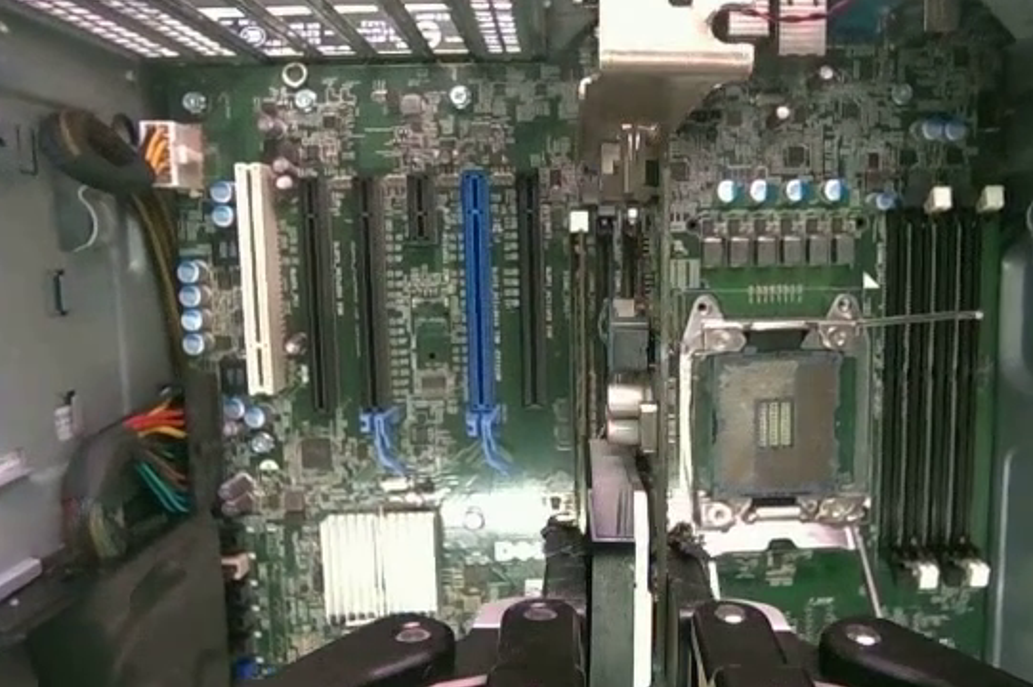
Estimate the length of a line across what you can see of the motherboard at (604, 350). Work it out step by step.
Actual size ~ 31.4 cm
Edges: (198, 366), (992, 335)
Size in the image = sqrt((992 - 198)**2 + (366 - 335)**2) = 795 px
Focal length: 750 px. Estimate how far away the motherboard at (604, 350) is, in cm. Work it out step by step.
Distance = focal length * actual size / size in the image = 750 * 31.4 / 795 = 29.6 cm
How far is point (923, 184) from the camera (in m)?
0.288
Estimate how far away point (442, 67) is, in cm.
28.5
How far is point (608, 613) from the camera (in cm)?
12.5
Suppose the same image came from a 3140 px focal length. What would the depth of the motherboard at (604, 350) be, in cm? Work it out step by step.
Distance = focal length * actual size / size in the image = 3140 * 31.4 / 795 = 124.0 cm
